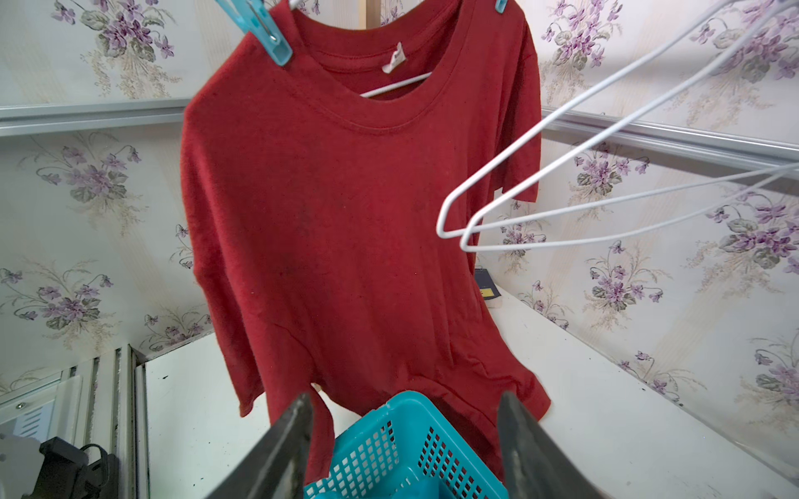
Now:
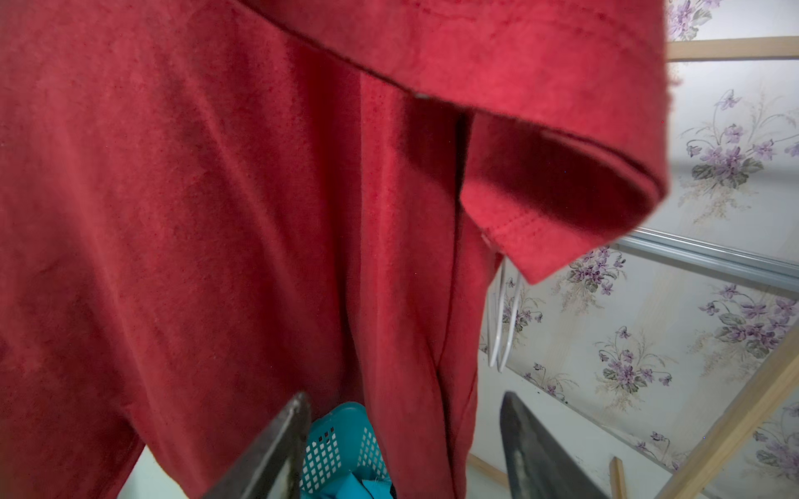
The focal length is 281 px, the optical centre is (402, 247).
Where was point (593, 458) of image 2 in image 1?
[735, 489]
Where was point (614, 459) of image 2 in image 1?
[772, 498]
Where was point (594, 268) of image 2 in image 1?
[780, 233]
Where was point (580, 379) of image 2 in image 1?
[712, 379]
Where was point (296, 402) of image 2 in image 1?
on the gripper
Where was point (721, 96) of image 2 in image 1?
out of view
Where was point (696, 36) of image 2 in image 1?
out of view
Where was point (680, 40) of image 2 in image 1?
out of view
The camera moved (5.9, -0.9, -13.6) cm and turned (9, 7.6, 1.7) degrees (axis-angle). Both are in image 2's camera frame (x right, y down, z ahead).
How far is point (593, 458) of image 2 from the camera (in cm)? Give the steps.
Match in image 1: (735, 489)
Lens distortion: small, but non-square pixels can throw off triangulation
Estimated depth ~ 52.8 cm
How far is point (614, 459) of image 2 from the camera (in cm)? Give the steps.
Match in image 1: (772, 498)
Lens distortion: small, but non-square pixels can throw off triangulation
Estimated depth ~ 51.5 cm
